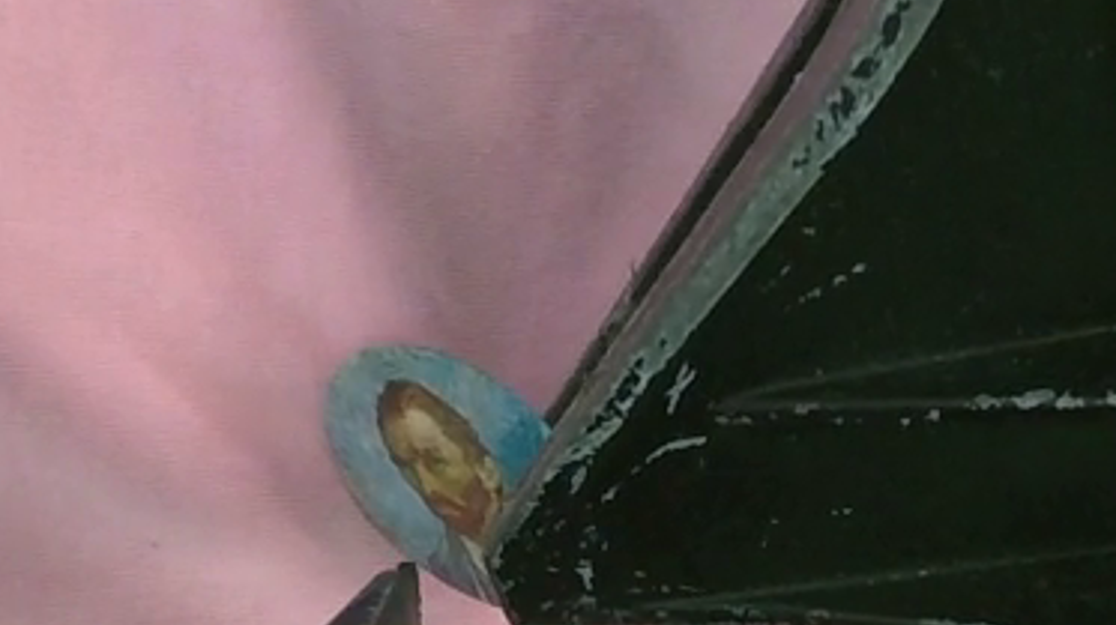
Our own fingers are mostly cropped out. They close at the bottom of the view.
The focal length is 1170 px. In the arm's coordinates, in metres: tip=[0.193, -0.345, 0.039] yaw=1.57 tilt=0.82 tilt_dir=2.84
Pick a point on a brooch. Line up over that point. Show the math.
Brooch: at (429, 450)
Spot straight below the gripper: (488, 568)
Gap right in the image ≈ -0.011 m
Gap up in the image ≈ 0.019 m
Image right, in the arm's axes = (cos(yaw), sin(yaw)) = (cos(1.57), sin(1.57)) = (0.001, 1.000)
Image up, in the arm's axes = (-sin(yaw), cos(yaw)) = (-1.000, 0.001)
Move = gap right · image right + gap up · image up = -0.011 · (0.001, 1.000) + 0.019 · (-1.000, 0.001) = (-0.019, -0.011) m
Target = tip + move = (0.193, -0.345) + (-0.019, -0.011) = (0.174, -0.356) m
Distance to move = √((-0.019)² + (-0.011)²) = 0.022 m
Lined up before the move (within 0.02 m)? 0.022 ≥ 0.02, so no
